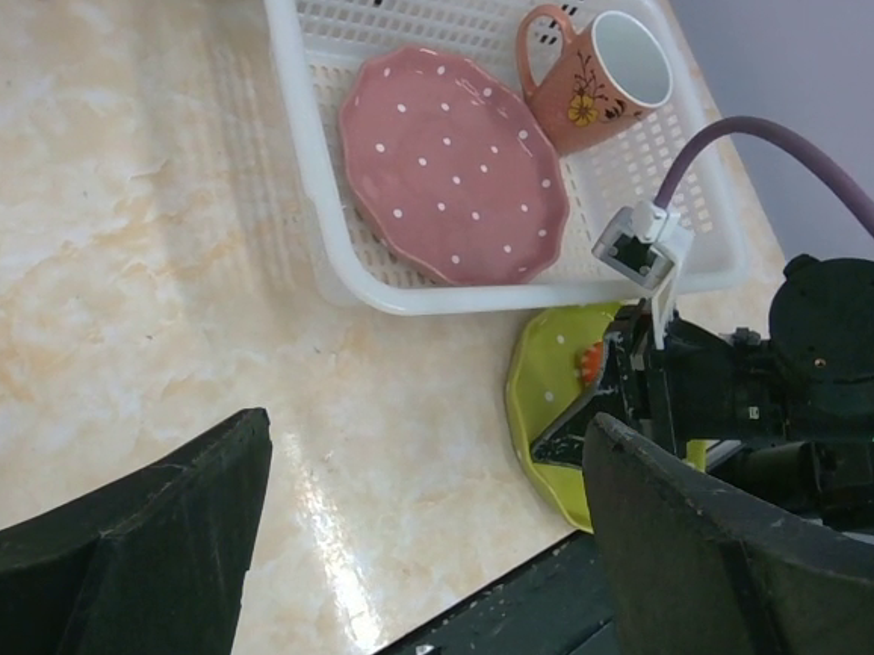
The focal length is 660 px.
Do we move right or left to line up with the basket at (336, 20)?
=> From what I can see, left.
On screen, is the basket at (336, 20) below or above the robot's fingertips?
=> The basket at (336, 20) appears above the robot's fingertips in the image.
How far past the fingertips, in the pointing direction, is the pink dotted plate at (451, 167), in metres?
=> I'd say 0.332 metres.
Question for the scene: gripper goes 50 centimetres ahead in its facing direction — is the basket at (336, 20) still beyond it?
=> Nope.
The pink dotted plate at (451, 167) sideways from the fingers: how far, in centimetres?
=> Probably 2.2 centimetres right.
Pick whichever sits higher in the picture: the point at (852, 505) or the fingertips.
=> In the picture, the fingertips appear higher than the point at (852, 505).
